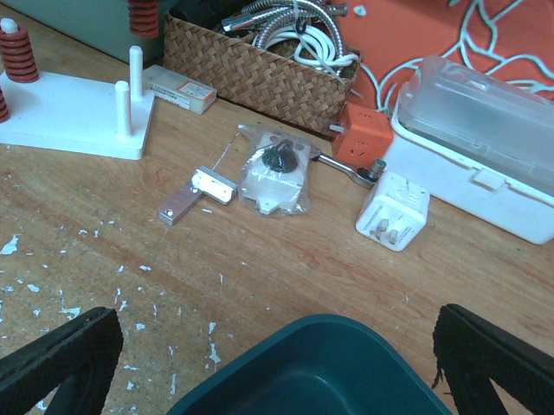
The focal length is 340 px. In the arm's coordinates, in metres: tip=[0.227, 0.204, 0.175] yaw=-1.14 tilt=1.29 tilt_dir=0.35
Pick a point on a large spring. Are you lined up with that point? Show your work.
Large spring: at (149, 25)
Spot straight below the gripper: below the picture
Gap right in the picture ≈ -0.129 m
Gap up in the picture ≈ 0.339 m
Picture right, in the arm's axes = (cos(yaw), sin(yaw)) = (cos(-1.14), sin(-1.14)) = (0.418, -0.909)
Picture up, in the arm's axes = (-sin(yaw), cos(yaw)) = (0.909, 0.418)
Move = gap right · picture right + gap up · picture up = -0.129 · (0.418, -0.909) + 0.339 · (0.909, 0.418) = (0.254, 0.259) m
Goal = tip + move = (0.227, 0.204) + (0.254, 0.259) = (0.481, 0.463) m
Length of the move = √(0.254² + 0.259²) = 0.363 m
Lined up (within 0.02 m)? 0.363 ≥ 0.02, so no
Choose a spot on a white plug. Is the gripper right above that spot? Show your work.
White plug: at (393, 215)
Spot straight below the gripper: below the picture
Gap right in the picture ≈ 0.151 m
Gap up in the picture ≈ 0.192 m
Picture right, in the arm's axes = (cos(yaw), sin(yaw)) = (cos(-1.14), sin(-1.14)) = (0.418, -0.909)
Picture up, in the arm's axes = (-sin(yaw), cos(yaw)) = (0.909, 0.418)
Move = gap right · picture right + gap up · picture up = 0.151 · (0.418, -0.909) + 0.192 · (0.909, 0.418) = (0.238, -0.057) m
Goal = tip + move = (0.227, 0.204) + (0.238, -0.057) = (0.465, 0.147) m
Length of the move = √(0.238² + (-0.057)²) = 0.245 m
Lined up (within 0.02 m)? 0.245 ≥ 0.02, so no
